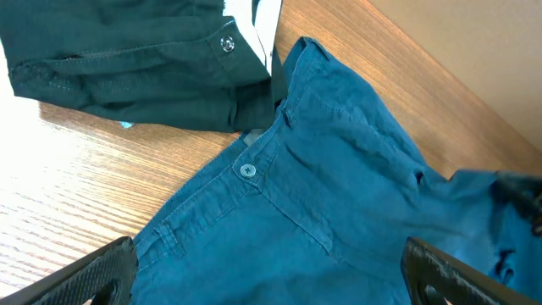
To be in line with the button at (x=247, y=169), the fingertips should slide 2.8 centimetres to the left.
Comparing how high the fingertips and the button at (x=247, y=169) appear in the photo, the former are lower.
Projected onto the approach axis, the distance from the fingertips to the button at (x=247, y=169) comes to 21.0 centimetres.
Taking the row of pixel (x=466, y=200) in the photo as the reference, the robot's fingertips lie below it.
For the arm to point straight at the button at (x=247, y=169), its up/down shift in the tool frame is 8.6 centimetres down.
